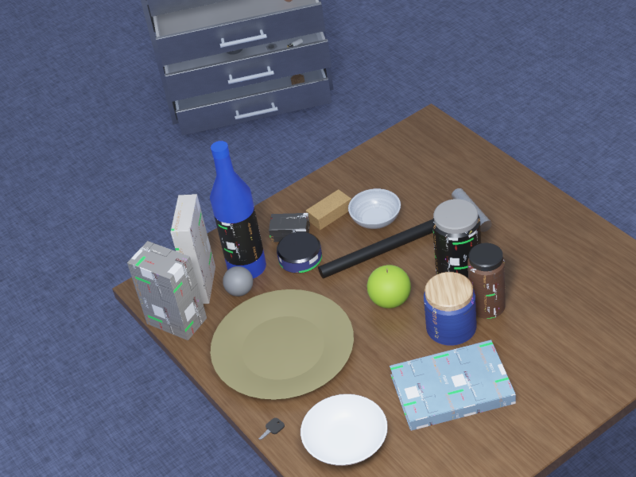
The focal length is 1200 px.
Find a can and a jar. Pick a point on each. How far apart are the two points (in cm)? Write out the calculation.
Can: at (299, 252), depth ~ 227.8 cm
Jar: at (455, 235), depth ~ 211.8 cm
Difference across the image ~ 27.9 cm
Depth difference = 227.8 - 211.8 = 16.0 cm
Distance = sqrt(difference across the image**2 + depth difference**2) = sqrt(27.9**2 + 16.0**2) = 32.2 cm
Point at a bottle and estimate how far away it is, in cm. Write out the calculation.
Position in the image: (235, 215)
Edges: (214, 214), (253, 205)
Apparent size = sqrt((253 - 214)**2 + (214 - 205)**2) = 40 px
Real size ~ 7.4 cm
Depth = focal length * real size / apparent size = 1200 * 7.4 / 40 = 222.0 cm
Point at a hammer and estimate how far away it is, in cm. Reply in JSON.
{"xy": [393, 242], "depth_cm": 228.6}
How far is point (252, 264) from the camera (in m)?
2.268
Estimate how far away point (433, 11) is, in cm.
409.7
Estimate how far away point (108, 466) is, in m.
2.881
